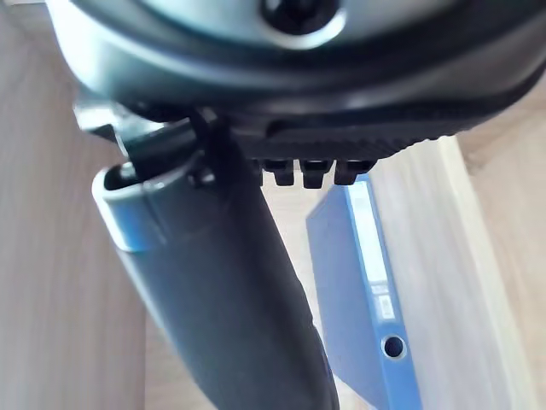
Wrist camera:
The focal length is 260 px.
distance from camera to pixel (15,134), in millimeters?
240 millimeters

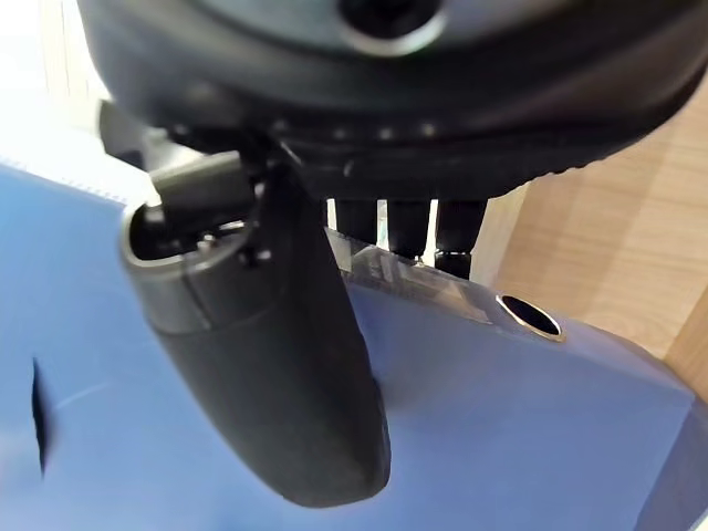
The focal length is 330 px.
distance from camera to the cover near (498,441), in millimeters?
118 millimeters

